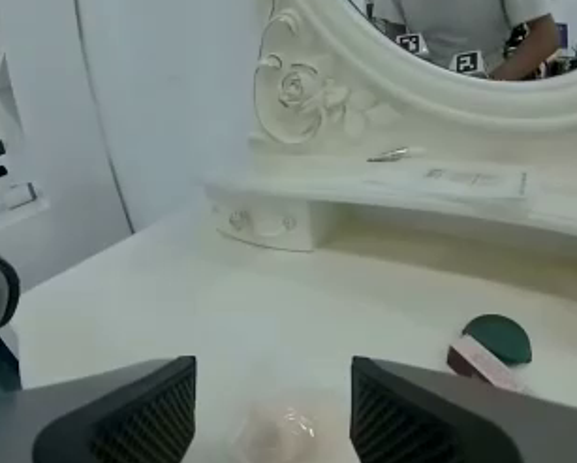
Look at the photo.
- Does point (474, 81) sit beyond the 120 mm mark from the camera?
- yes
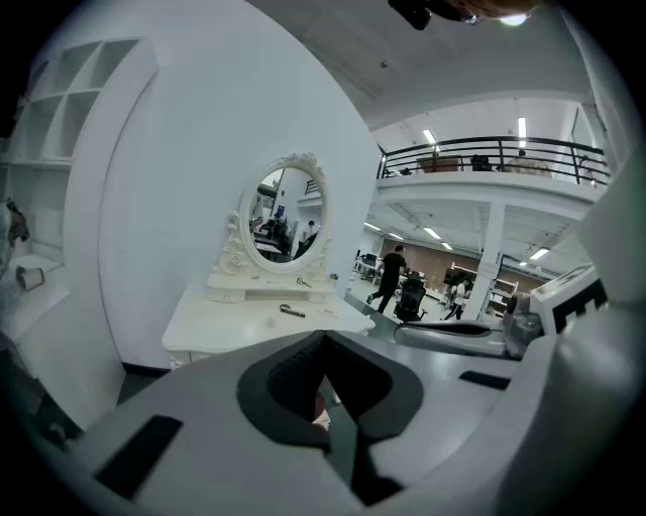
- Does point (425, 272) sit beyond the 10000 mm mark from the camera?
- no
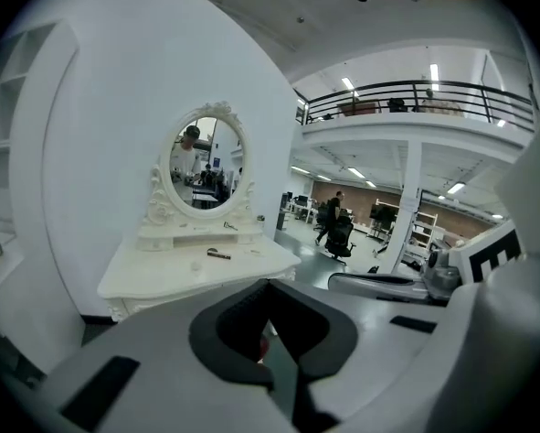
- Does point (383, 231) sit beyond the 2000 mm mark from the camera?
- yes
